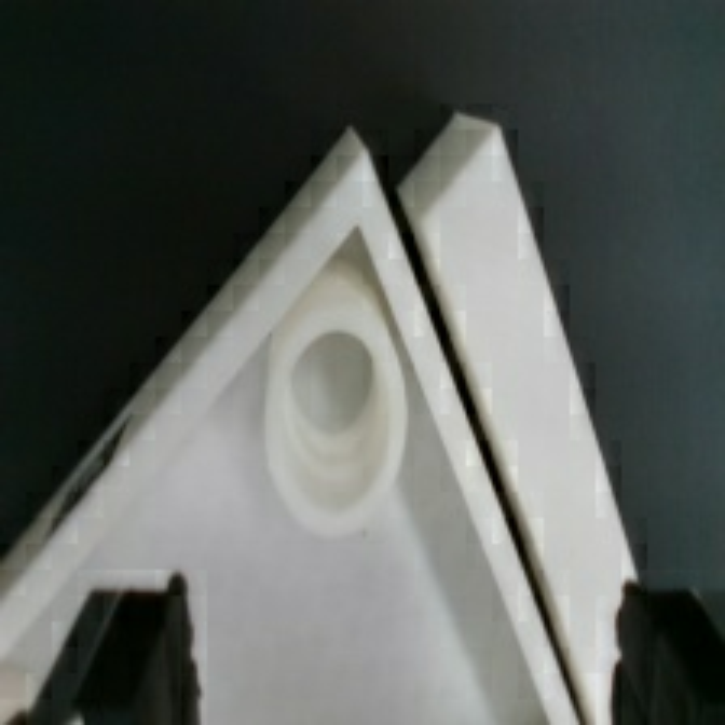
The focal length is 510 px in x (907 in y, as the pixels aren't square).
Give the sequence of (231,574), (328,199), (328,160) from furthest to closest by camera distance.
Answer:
1. (231,574)
2. (328,160)
3. (328,199)

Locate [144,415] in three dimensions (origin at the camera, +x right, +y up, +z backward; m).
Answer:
(-0.052, -0.008, -0.119)

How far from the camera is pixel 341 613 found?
0.162 m

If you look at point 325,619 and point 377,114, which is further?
point 325,619

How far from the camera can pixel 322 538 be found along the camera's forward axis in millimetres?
155

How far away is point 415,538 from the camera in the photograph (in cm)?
15.9

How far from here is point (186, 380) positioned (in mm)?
112

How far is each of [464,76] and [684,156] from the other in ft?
0.226

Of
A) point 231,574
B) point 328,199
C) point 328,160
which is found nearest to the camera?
point 328,199

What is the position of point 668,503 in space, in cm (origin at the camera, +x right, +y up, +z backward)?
(10.0, -2.8, -17.1)

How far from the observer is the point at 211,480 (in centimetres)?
14.7

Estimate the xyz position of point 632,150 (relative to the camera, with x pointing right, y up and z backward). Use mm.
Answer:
(77, 34, -148)

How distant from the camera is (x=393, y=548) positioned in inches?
6.25

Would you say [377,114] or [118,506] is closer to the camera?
[118,506]

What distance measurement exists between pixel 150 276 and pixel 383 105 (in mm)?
67

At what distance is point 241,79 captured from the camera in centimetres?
13.1

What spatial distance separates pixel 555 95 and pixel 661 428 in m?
0.073

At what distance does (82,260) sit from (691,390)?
0.182 metres

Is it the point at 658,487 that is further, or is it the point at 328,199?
the point at 658,487

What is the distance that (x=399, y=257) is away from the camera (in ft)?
0.368

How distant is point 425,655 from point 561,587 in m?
0.051

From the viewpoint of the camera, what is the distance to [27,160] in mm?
128

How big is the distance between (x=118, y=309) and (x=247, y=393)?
36 millimetres
